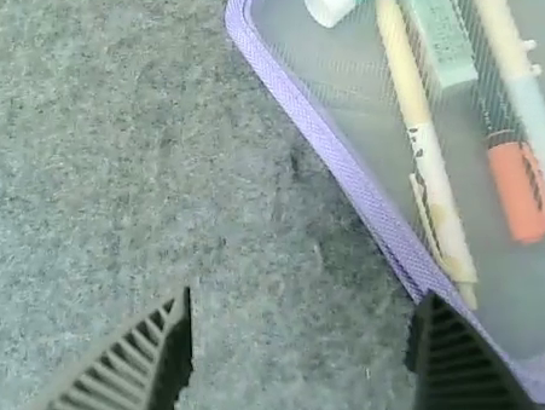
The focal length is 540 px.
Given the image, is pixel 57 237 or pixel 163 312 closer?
pixel 163 312

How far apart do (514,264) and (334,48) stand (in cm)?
12.0

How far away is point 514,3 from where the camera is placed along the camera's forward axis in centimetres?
25.4

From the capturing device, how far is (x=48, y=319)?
23.2 cm

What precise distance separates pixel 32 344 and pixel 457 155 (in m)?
0.200

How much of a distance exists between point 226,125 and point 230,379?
11.1 centimetres

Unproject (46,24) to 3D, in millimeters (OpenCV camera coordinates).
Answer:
(-110, -88, 262)

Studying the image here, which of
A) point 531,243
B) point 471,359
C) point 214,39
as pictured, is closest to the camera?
point 471,359

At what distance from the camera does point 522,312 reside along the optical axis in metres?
0.225

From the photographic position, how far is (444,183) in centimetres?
23.7

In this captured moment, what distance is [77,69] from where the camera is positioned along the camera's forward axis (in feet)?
0.841

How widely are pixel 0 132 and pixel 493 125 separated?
0.223 metres

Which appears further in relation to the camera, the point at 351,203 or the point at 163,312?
the point at 351,203

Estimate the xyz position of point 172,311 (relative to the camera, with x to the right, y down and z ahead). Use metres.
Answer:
(-0.021, 0.023, 0.115)

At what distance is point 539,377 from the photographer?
0.204 metres

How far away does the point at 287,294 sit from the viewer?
230 millimetres

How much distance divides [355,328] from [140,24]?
171 millimetres

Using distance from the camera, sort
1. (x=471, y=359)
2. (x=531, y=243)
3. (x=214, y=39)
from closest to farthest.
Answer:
(x=471, y=359) < (x=531, y=243) < (x=214, y=39)

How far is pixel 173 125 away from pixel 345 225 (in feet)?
0.294

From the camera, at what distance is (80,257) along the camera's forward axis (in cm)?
23.7

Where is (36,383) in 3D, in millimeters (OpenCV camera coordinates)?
(-101, 77, 226)

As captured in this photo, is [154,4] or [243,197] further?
[154,4]

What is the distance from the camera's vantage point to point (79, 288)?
0.234m
